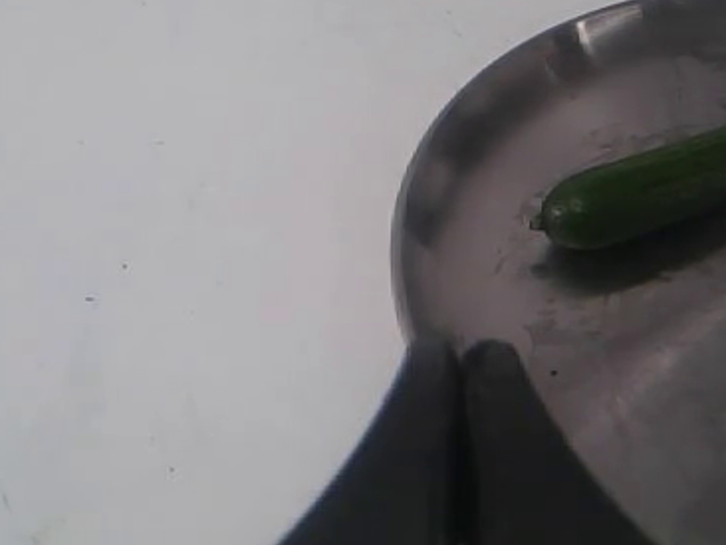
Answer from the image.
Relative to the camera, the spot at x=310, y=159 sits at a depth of 14.1 inches.
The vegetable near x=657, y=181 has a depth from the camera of 11.7 inches.
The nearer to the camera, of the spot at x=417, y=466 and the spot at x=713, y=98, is the spot at x=417, y=466.
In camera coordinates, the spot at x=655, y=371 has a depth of 10.9 inches.
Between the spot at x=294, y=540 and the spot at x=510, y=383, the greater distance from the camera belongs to the spot at x=510, y=383.
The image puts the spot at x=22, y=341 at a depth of 12.7 inches.
